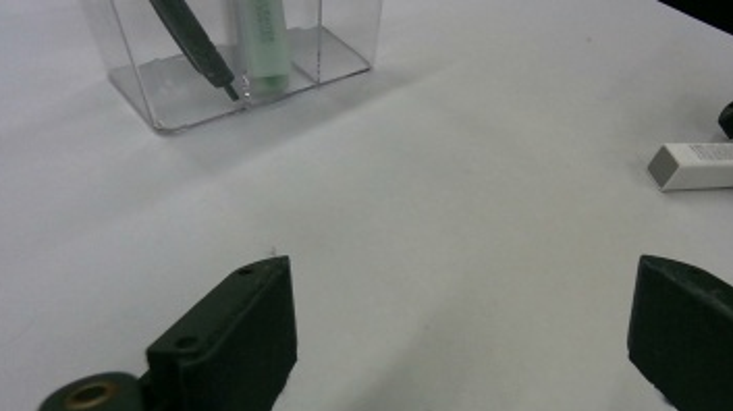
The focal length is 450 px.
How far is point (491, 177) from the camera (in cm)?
22.6
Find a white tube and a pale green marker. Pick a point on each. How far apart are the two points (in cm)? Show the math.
White tube: at (688, 167), depth ≈ 23.1 cm
Pale green marker: at (264, 46), depth ≈ 20.3 cm
Difference in the image plane ≈ 21.5 cm
Depth difference = 23.1 − 20.3 = 2.8 cm
Distance = √(difference in the image plane² + depth difference²) = √(21.5² + 2.8²) = 21.7 cm
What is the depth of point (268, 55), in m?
0.21
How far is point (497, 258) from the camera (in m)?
0.19
